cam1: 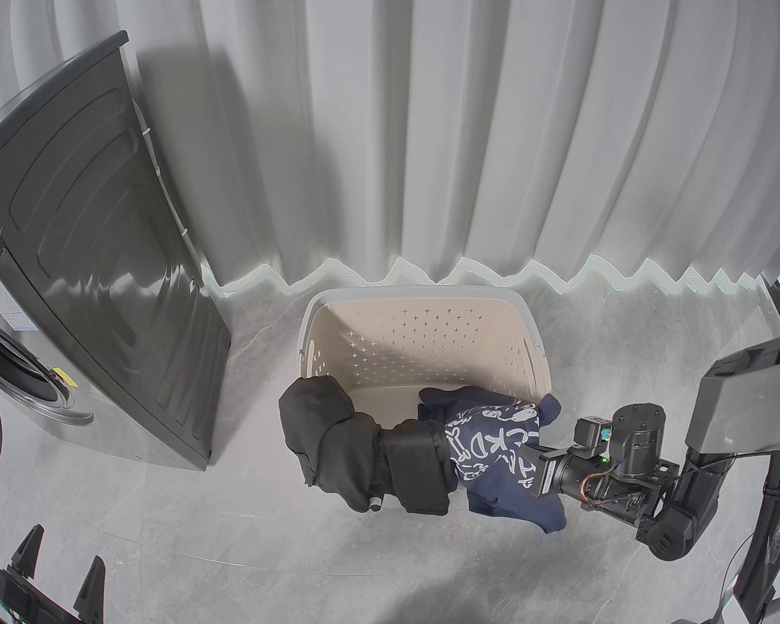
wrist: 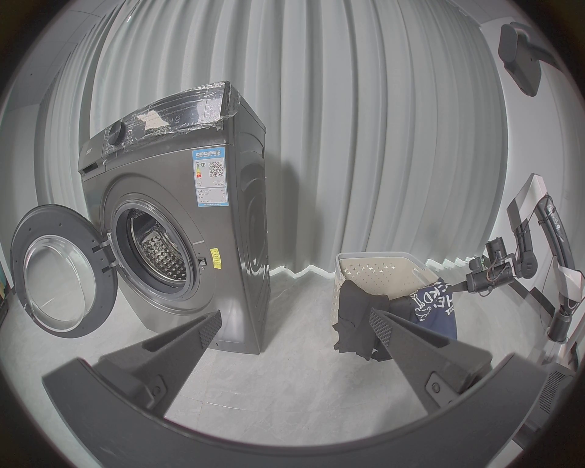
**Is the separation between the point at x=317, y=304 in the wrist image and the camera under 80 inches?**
Yes.

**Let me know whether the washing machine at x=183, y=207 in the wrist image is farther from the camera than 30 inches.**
No.

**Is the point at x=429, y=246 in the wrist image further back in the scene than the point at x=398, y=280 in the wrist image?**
Yes.

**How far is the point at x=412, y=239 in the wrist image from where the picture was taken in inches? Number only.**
37.4

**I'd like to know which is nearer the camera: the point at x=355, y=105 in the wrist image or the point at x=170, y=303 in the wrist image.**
point at x=170, y=303 in the wrist image

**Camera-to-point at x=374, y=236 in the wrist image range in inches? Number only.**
39.5

